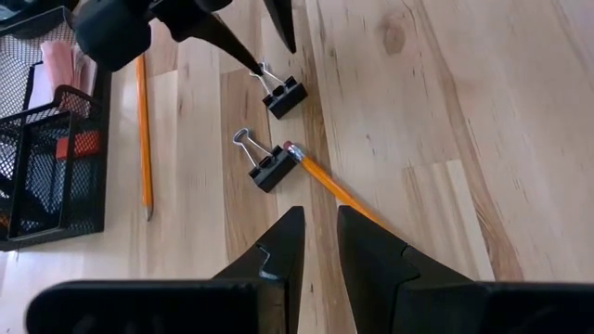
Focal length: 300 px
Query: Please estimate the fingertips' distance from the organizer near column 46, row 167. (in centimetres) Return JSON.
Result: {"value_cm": 31.3}
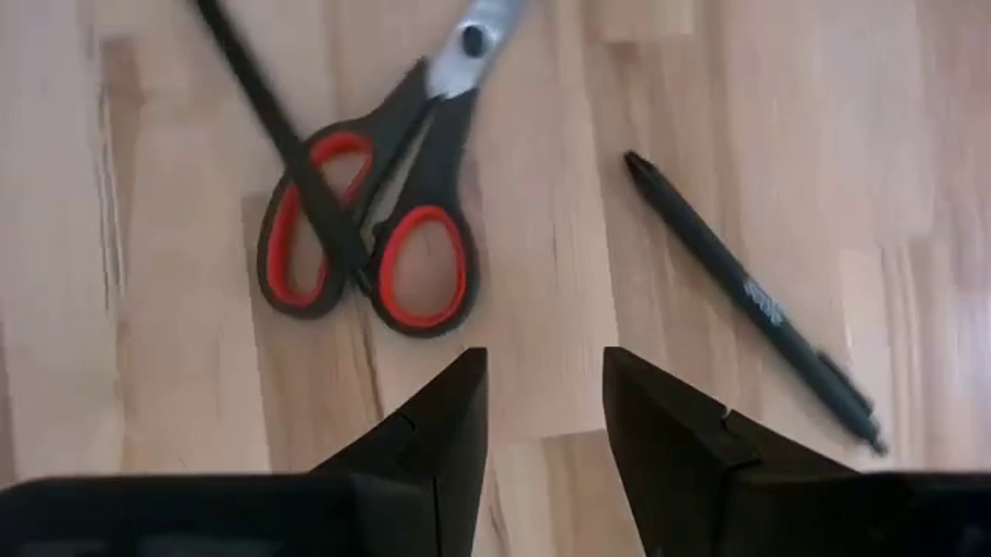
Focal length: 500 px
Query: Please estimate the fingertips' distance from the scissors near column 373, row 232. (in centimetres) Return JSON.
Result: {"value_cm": 9.8}
